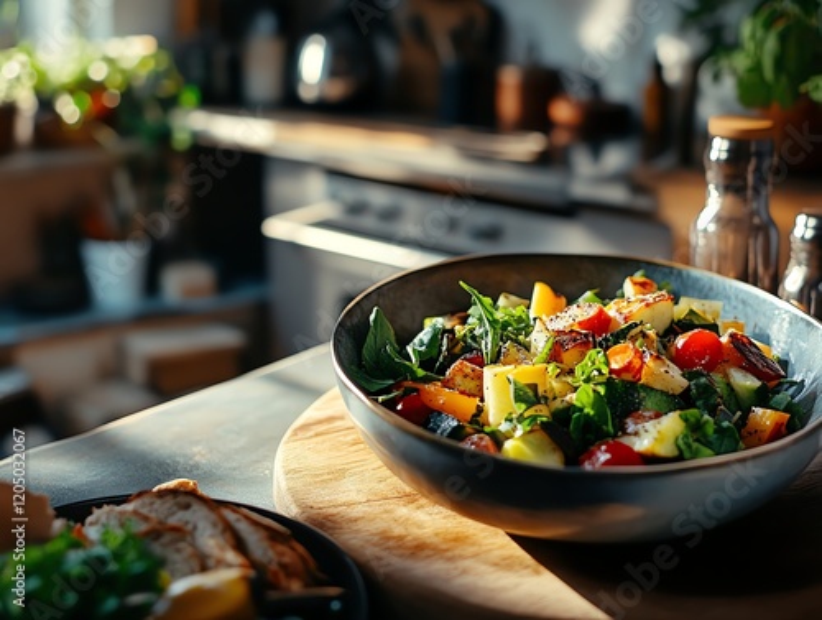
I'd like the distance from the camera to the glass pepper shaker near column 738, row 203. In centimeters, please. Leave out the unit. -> 119.9
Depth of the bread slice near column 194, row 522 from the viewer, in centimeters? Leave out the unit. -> 90.9
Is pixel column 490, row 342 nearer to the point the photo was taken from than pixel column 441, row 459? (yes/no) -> No.
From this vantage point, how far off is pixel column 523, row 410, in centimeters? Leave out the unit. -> 96.3
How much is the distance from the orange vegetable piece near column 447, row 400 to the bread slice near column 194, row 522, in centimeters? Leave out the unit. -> 18.2
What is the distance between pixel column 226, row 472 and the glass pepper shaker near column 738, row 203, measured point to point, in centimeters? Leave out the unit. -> 41.8
